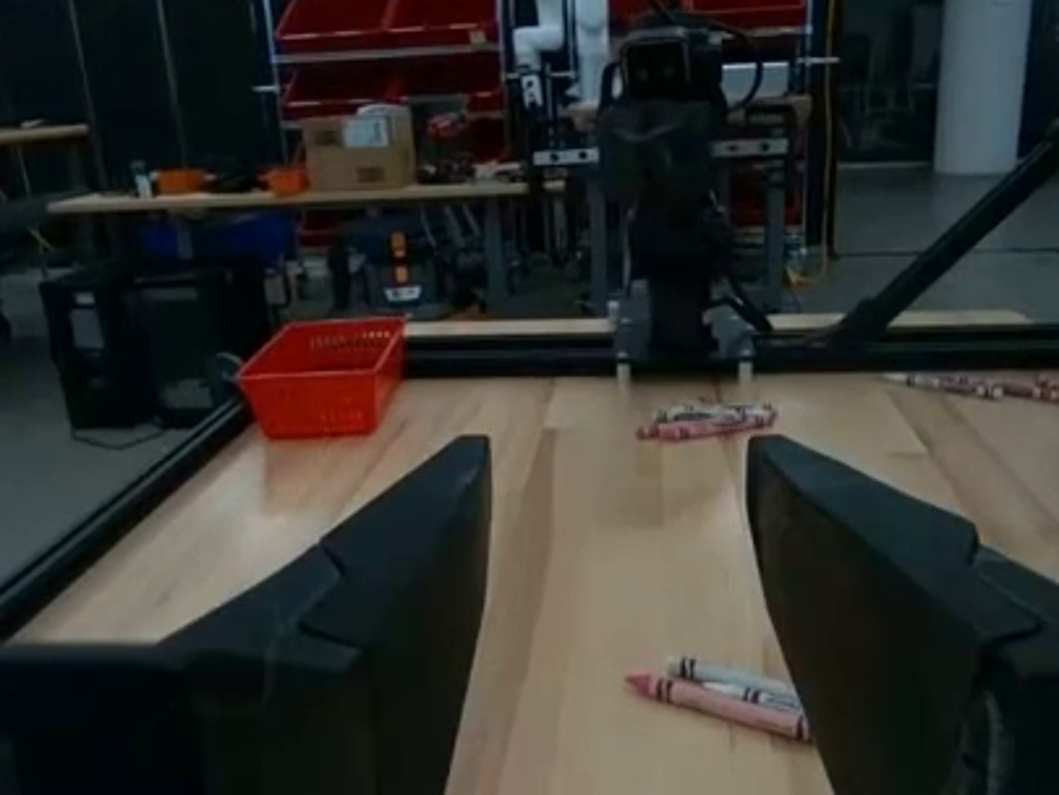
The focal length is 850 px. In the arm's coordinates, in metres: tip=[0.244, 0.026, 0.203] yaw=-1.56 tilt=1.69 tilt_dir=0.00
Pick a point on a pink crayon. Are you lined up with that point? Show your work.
Pink crayon: pixel (673, 691)
Going straight down, the gripper lands: below the image
Gap right in the image ≈ 0.028 m
Gap up in the image ≈ 0.225 m
Image right, in the arm's axes = (cos(yaw), sin(yaw)) = (cos(-1.56), sin(-1.56)) = (0.011, -1.000)
Image up, in the arm's axes = (-sin(yaw), cos(yaw)) = (1.000, 0.011)
Move = gap right * image right + gap up * image up = 0.028 * (0.011, -1.000) + 0.225 * (1.000, 0.011) = (0.225, -0.026) m
Target = tip + move = (0.244, 0.026) + (0.225, -0.026) = (0.469, 0.000) m
Length of the move = sqrt(0.225^2 + (-0.026)^2) = 0.226 m
Lined up (within 0.02 m)? 0.226 >= 0.02, so no
